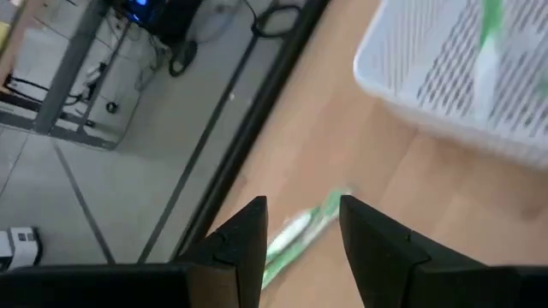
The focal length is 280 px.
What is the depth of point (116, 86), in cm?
254.1
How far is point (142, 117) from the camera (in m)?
2.163
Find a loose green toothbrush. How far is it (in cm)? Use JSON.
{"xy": [301, 231], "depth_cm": 25.9}
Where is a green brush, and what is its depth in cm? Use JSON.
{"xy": [489, 44], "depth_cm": 18.5}
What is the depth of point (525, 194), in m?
0.182
